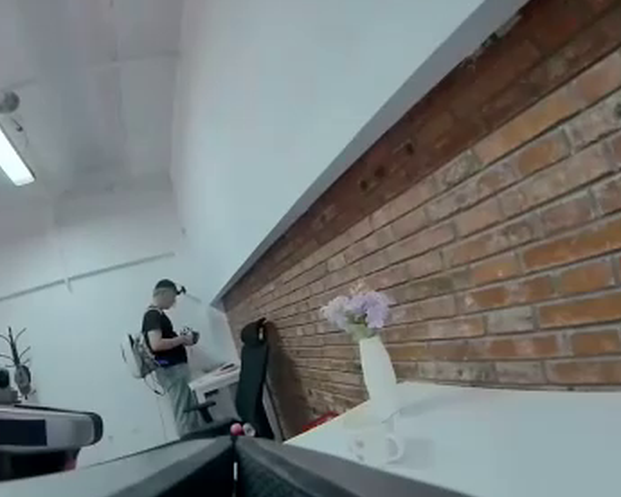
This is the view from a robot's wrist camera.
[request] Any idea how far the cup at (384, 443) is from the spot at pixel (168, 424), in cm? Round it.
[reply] 272 cm
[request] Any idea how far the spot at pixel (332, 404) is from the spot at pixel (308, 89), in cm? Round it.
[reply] 132 cm
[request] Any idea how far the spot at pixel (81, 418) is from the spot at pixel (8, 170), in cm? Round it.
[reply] 271 cm
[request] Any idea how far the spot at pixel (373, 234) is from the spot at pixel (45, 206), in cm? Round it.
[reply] 353 cm
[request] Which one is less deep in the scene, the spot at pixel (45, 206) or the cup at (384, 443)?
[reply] The cup at (384, 443) is the nearer one.
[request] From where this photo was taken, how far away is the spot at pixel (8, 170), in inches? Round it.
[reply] 54 in, roughly.
